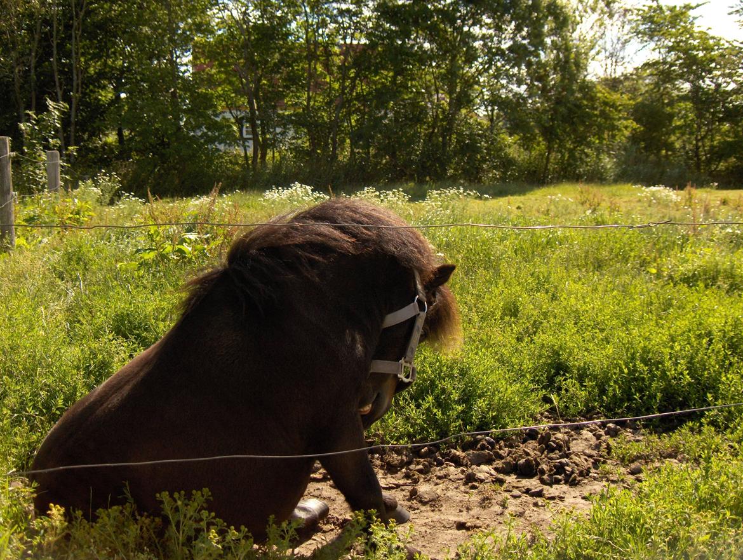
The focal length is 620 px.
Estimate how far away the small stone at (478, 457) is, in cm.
434.0
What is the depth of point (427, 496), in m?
3.924
